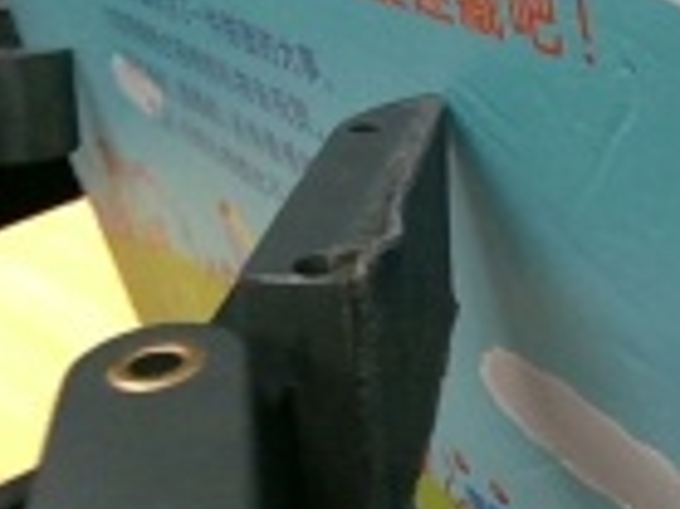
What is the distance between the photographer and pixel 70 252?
0.603m

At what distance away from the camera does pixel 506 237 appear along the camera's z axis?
0.103 m

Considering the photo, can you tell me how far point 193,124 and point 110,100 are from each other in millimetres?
45

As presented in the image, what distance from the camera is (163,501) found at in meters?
0.064

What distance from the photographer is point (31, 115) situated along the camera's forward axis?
0.793 feet

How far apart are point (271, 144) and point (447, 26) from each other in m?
0.083

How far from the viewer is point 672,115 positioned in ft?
0.242

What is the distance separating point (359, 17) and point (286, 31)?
0.032 m

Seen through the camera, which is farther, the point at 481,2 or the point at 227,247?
the point at 227,247

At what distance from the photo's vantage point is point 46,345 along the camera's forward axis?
0.522 m

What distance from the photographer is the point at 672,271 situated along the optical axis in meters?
0.082

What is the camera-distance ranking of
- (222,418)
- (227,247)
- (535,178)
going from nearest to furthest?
(222,418) < (535,178) < (227,247)

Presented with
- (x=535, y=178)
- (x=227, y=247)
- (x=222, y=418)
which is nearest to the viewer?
(x=222, y=418)

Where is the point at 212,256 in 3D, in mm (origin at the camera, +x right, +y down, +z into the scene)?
(-25, 0, 233)

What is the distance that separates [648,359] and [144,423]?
0.043 meters

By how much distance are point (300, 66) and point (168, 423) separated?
0.084 meters

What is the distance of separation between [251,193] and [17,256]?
17.36 inches

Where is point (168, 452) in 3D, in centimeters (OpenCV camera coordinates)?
(-0.9, 1.1, 6.8)

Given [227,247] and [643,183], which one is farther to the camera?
[227,247]

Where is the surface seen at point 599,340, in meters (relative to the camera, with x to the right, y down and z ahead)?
(0.024, 0.008, 0.096)

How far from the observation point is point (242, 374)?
74 millimetres

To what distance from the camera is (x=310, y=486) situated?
81 mm
